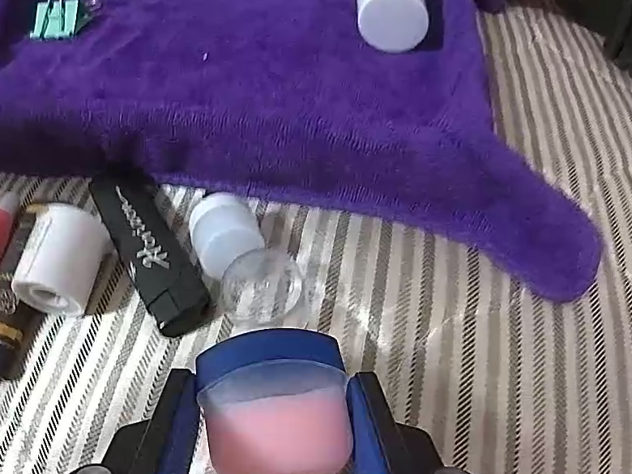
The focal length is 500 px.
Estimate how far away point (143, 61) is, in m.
0.255
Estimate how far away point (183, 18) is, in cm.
28.1
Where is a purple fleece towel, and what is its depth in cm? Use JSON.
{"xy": [224, 66], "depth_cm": 24.2}
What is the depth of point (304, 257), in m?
0.175
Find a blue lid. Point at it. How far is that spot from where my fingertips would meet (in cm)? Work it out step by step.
Where the fingertips would meet: pixel (277, 394), depth ≈ 12.9 cm
Blue lid: pixel (269, 344), depth ≈ 11.4 cm
Ahead = object depth - fingertip depth = 11.4 - 12.9 = -1.5 cm
Right of the fingertips ≈ -0.2 cm
Down from the fingertips ≈ -1.6 cm
Distance = sqrt(ahead^2 + right^2 + down^2) = sqrt((-1.5)^2 + (-0.2)^2 + (-1.6)^2) = 2.2 cm
